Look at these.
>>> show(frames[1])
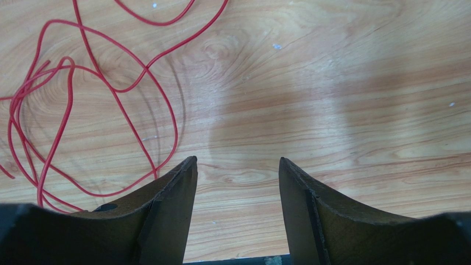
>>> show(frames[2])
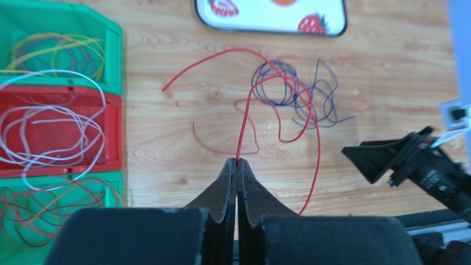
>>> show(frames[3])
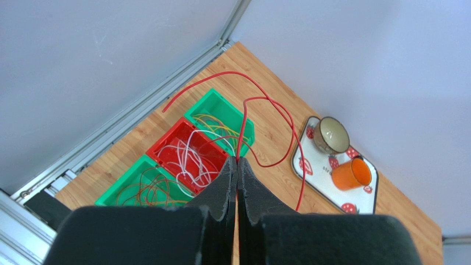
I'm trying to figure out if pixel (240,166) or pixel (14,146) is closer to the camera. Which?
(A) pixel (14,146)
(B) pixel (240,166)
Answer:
B
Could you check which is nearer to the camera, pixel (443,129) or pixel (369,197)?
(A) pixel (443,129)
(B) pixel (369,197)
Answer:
A
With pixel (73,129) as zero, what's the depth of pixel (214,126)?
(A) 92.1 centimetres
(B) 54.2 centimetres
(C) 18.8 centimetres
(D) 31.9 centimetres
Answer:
C
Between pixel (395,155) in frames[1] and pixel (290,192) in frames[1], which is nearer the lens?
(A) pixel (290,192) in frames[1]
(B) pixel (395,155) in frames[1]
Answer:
A
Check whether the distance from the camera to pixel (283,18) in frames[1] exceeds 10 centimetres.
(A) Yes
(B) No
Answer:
A
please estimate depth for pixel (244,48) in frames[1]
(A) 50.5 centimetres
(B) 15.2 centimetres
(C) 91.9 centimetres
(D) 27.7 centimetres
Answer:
B
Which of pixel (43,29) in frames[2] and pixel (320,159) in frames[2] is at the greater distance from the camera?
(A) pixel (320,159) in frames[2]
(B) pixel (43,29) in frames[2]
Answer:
A
